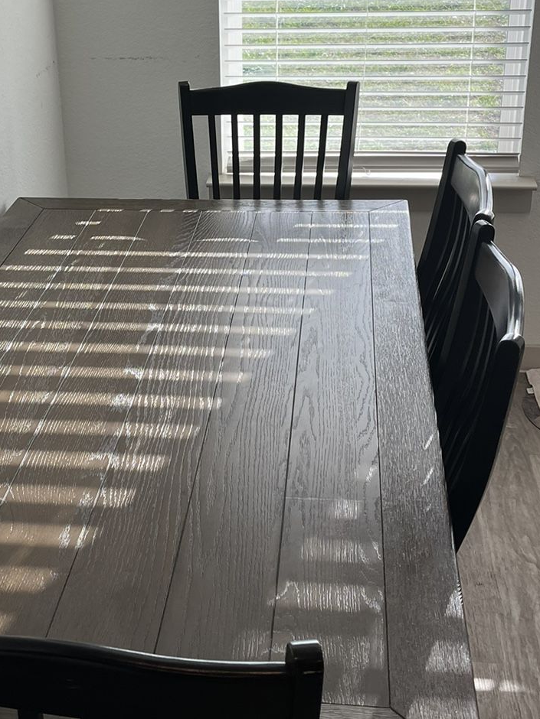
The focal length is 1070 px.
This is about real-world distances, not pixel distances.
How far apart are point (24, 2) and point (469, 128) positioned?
1.34 metres

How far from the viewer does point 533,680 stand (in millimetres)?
2176

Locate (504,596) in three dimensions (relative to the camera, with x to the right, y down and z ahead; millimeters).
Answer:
(500, 507, 2406)

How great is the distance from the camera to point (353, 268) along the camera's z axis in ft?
7.14

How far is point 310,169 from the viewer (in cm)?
323

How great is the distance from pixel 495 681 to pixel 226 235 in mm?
1064

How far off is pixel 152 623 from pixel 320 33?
89.2 inches

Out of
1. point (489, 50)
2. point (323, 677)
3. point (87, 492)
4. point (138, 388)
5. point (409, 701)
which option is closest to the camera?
point (323, 677)

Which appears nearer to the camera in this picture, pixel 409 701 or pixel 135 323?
pixel 409 701

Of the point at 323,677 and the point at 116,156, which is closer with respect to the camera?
the point at 323,677

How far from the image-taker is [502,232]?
322 cm

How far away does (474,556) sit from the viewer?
2.53 meters

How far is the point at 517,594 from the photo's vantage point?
2.41 m

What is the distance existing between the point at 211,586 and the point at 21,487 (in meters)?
0.35

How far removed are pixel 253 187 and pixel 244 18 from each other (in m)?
0.62

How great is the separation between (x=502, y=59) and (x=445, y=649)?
2278mm

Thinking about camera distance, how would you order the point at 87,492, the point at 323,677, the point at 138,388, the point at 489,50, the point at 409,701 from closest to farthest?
the point at 323,677 → the point at 409,701 → the point at 87,492 → the point at 138,388 → the point at 489,50

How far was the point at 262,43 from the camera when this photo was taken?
3.11 metres

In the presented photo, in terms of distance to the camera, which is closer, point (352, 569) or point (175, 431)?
point (352, 569)

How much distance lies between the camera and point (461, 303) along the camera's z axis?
1.86m

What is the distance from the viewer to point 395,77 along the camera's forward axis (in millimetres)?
3130

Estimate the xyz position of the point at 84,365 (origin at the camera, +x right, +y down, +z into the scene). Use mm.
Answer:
(-316, 10, 1803)

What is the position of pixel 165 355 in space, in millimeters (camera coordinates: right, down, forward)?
(-182, -8, 1834)
